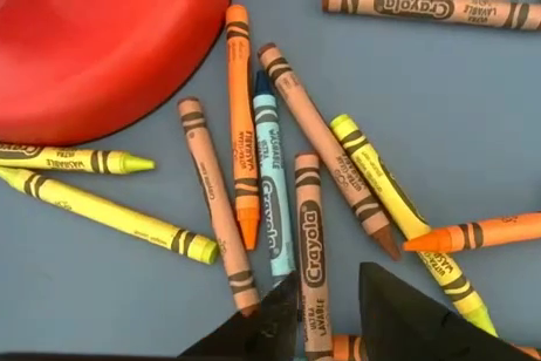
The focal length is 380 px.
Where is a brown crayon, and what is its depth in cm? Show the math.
Pixel: (356, 192)
Endpoints: (265, 46), (398, 258)
Size in the image = √((398 - 265)² + (258 - 46)²) = 250 px
True size ≈ 9.0 cm
Distance = focal length · true size / size in the image = 380 · 9.0 / 250 = 13.7 cm
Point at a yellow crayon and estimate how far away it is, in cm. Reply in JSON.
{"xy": [54, 192], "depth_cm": 13.6}
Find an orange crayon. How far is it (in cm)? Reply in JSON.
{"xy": [241, 94], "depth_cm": 13.7}
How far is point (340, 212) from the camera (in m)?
0.135
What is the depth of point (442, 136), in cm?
13.6
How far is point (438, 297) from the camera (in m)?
0.129
